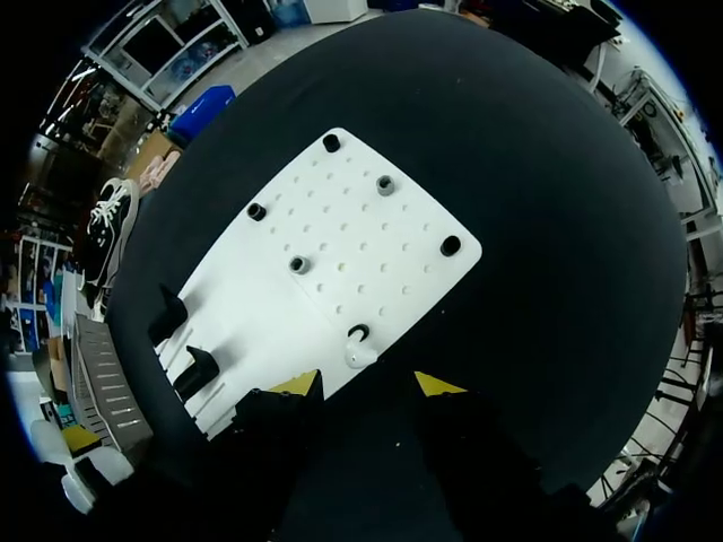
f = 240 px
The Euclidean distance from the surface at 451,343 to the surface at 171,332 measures 24 centimetres.
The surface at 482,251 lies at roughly 15 centimetres from the camera.
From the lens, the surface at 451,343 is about 15 centimetres away.
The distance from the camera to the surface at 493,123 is 16 centimetres.
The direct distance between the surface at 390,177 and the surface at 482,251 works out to 8 centimetres.
